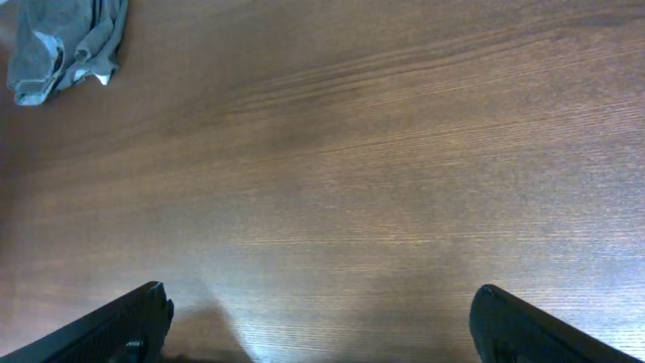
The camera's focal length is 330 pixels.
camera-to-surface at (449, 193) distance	32 cm.
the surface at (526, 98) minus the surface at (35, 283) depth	-27 cm.
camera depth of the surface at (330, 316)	36 cm.
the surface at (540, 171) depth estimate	30 cm.
